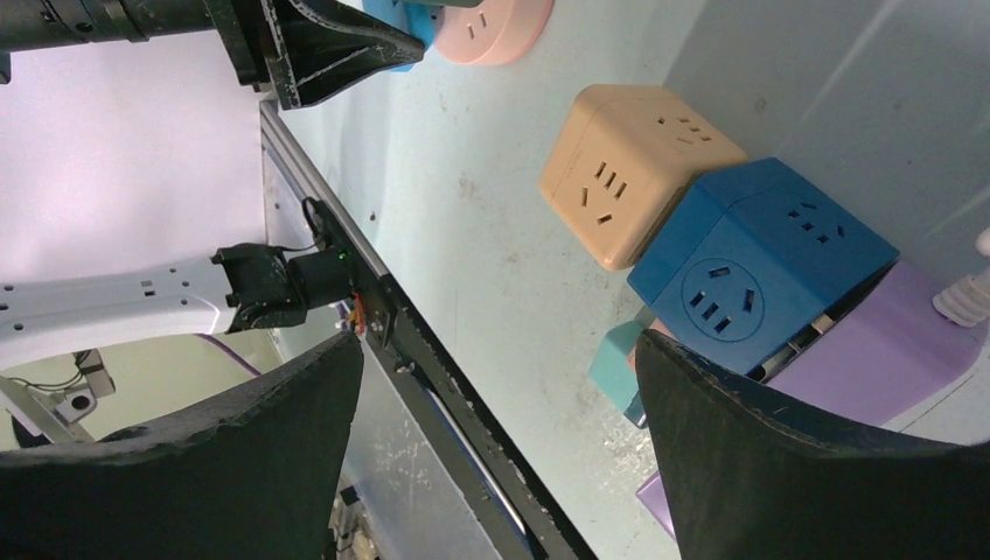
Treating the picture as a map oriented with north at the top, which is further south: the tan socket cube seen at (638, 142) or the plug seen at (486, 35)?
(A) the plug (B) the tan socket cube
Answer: (B) the tan socket cube
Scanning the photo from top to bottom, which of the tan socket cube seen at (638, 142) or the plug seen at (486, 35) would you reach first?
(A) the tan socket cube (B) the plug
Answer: (B) the plug
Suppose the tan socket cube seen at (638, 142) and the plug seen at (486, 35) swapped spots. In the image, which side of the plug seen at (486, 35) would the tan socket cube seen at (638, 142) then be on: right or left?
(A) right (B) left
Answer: (B) left
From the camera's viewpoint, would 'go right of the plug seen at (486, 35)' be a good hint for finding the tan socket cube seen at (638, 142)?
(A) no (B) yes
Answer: (B) yes
